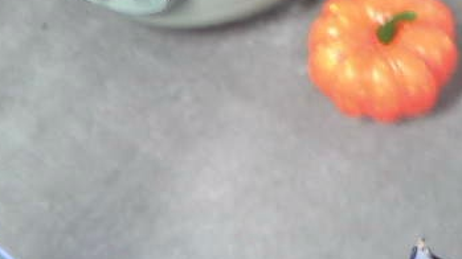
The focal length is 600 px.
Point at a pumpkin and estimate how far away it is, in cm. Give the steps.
Pixel: (384, 50)
Opposite edges: (309, 55), (457, 47)
Span in pixels = √((457 − 309)² + (55 − 47)²) = 148 px
True span ≈ 8.0 cm
Depth = focal length × true span ÷ span in pixels = 600 × 8.0 ÷ 148 = 32.4 cm
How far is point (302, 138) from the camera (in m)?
0.380
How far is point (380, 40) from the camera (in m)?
0.329
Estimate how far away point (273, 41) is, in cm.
41.2
